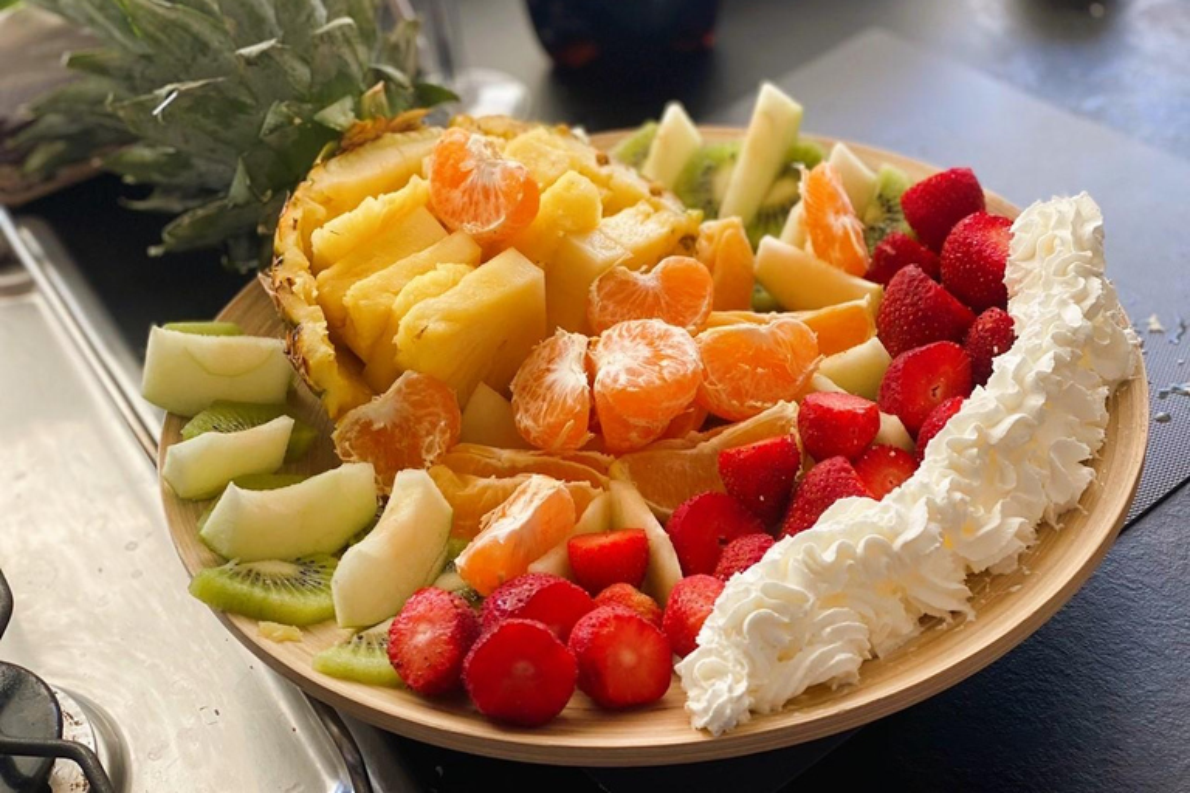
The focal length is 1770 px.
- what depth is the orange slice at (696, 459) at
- 69.9 cm
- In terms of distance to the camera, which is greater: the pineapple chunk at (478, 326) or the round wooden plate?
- The pineapple chunk
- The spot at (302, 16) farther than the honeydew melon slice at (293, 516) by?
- 14.0 cm
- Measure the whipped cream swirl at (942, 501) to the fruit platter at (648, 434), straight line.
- 13.3 cm
